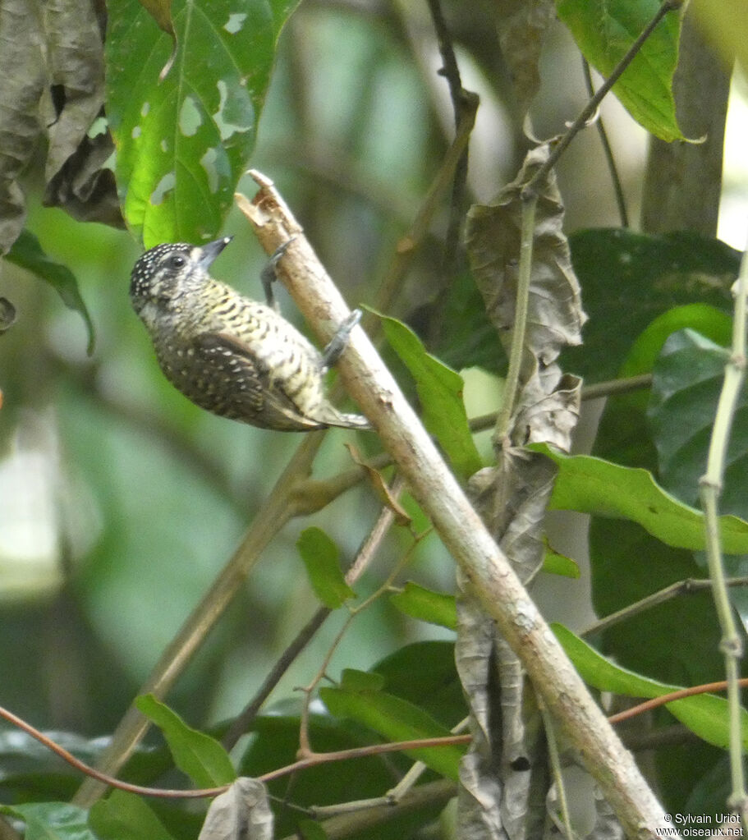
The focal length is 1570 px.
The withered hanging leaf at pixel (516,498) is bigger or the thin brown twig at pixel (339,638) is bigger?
the withered hanging leaf
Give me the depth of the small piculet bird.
about 561 mm
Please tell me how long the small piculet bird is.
about 103 mm
